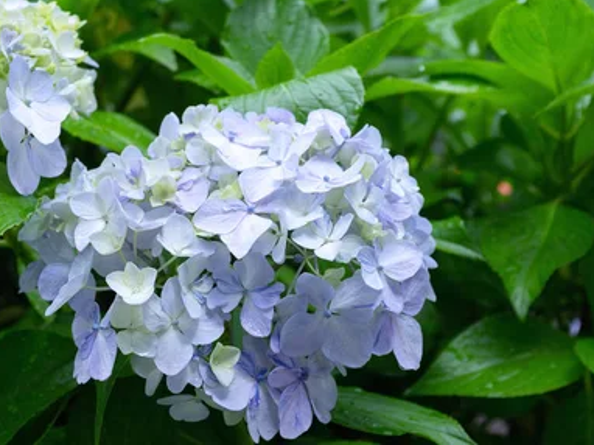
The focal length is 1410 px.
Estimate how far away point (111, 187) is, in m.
0.53
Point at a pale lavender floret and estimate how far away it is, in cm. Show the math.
Location: (331, 321)
Endpoints: (282, 335), (373, 310)
Apparent size = sqrt((373 - 282)^2 + (335 - 310)^2) = 94 px
Actual size ≈ 3.5 cm
Depth = focal length * actual size / apparent size = 1410 * 3.5 / 94 = 52.5 cm
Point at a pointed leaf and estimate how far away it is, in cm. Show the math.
Location: (501, 361)
Endpoints: (408, 389), (573, 352)
Apparent size = sqrt((573 - 408)^2 + (389 - 352)^2) = 169 px
Actual size ≈ 7.9 cm
Depth = focal length * actual size / apparent size = 1410 * 7.9 / 169 = 65.9 cm
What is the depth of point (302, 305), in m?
0.52
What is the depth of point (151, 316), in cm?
50.8
